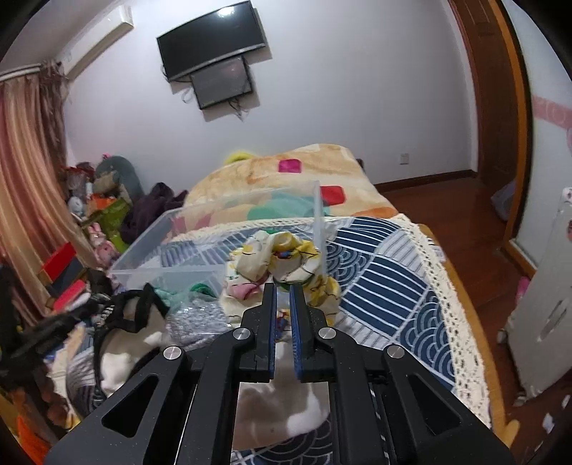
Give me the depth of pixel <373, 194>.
21 inches

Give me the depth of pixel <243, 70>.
44 inches

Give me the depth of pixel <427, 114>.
50 inches

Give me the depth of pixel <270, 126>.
55 inches

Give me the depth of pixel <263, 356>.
3 inches

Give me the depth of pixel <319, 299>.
6 inches

